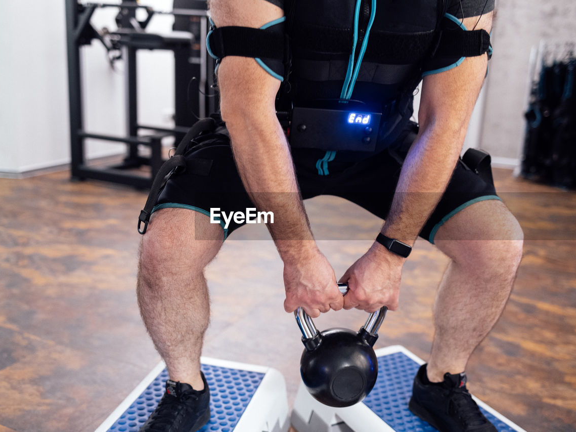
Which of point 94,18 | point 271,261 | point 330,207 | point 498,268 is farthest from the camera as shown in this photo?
point 94,18

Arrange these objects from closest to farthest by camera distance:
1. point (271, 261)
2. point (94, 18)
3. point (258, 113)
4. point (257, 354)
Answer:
1. point (258, 113)
2. point (257, 354)
3. point (271, 261)
4. point (94, 18)

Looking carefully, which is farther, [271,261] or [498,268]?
[271,261]

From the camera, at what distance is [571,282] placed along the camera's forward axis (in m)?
2.33

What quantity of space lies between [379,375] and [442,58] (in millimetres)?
814

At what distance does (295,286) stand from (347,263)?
148cm

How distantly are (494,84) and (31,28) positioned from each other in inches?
180

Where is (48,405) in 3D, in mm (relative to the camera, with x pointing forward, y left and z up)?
(1291, 610, -484)

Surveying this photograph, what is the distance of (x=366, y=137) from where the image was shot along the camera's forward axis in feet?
3.70

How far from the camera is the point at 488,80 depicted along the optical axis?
18.3 ft

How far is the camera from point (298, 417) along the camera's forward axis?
1.26m

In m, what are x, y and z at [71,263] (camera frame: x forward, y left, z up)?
(2.26, 0.97, -0.21)

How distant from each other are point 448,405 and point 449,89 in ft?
2.30

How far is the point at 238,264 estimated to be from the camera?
2344 millimetres

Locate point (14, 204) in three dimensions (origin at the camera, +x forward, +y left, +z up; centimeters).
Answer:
(311, 168, 7)

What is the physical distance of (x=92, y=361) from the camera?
1.50 meters

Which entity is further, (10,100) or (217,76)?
(10,100)

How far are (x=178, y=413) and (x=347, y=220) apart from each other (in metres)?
2.28

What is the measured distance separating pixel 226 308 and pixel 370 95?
1064mm

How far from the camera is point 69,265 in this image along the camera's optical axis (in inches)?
87.6

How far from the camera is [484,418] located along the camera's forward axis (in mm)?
1125

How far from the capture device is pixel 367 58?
1044 millimetres

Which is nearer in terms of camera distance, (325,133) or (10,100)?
(325,133)
